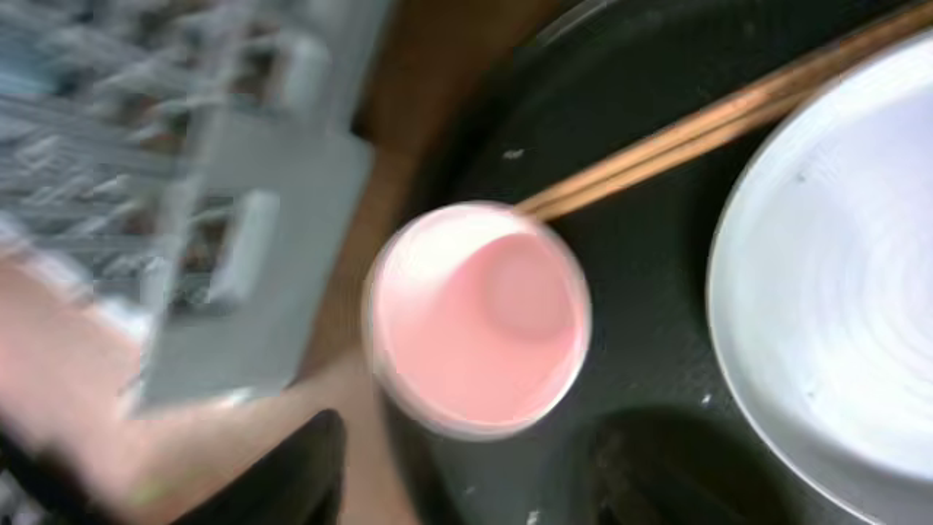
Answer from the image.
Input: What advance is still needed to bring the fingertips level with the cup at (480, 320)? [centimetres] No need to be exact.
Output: 10 centimetres
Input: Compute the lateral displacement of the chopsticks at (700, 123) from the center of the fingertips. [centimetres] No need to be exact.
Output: 10 centimetres to the right
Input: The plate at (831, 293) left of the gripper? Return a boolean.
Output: false
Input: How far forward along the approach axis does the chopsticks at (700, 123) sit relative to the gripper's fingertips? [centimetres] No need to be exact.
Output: 14 centimetres
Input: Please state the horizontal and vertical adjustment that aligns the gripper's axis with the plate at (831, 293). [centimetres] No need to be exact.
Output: 15 centimetres to the right, 2 centimetres down
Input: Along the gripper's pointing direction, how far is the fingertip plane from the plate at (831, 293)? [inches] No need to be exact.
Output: 4 inches
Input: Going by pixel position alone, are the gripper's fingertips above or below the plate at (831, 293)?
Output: below
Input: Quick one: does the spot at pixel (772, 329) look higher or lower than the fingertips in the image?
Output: higher
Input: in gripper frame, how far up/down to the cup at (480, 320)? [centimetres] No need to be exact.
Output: 4 centimetres down
